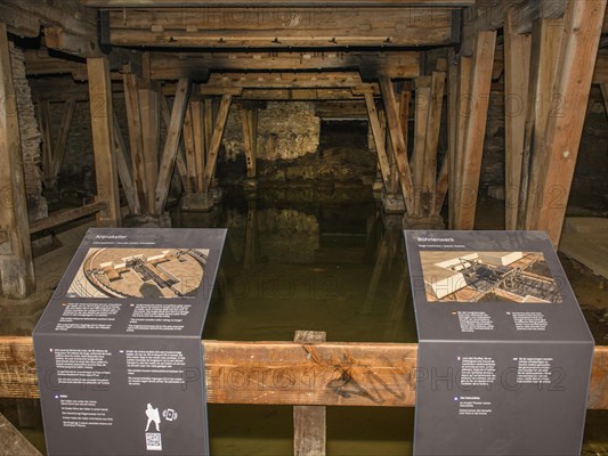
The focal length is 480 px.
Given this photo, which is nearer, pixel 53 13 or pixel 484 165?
pixel 53 13

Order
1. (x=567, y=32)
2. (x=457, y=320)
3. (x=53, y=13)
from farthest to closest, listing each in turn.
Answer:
(x=53, y=13) → (x=567, y=32) → (x=457, y=320)

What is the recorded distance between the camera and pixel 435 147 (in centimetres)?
711

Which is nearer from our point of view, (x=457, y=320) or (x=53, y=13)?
(x=457, y=320)

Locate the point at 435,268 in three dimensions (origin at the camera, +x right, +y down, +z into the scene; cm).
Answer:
(52, 16, 190)

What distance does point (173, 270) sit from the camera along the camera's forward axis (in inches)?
75.9

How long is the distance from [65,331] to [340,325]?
3.05 m

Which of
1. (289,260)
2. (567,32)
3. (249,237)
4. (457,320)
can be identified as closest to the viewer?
(457,320)

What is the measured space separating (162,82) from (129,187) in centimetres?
282

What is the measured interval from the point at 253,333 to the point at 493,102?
37.7ft

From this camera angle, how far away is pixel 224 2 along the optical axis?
456 centimetres

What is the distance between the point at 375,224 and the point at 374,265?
2840 millimetres

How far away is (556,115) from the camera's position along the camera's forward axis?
9.14 ft

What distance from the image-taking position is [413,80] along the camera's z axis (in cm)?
782

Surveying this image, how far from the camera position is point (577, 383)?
1710 mm

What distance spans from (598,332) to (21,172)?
525 centimetres

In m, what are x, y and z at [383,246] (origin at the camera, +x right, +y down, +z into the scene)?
(1.26, 0.30, 7.53)

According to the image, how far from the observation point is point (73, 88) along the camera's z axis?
426 inches

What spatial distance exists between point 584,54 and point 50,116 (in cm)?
1307

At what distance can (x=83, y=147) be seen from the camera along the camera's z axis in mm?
13700

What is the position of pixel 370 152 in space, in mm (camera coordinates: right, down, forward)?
(2211, -2539, 15985)

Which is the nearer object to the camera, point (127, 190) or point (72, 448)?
point (72, 448)

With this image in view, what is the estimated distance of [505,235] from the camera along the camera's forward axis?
80.5 inches
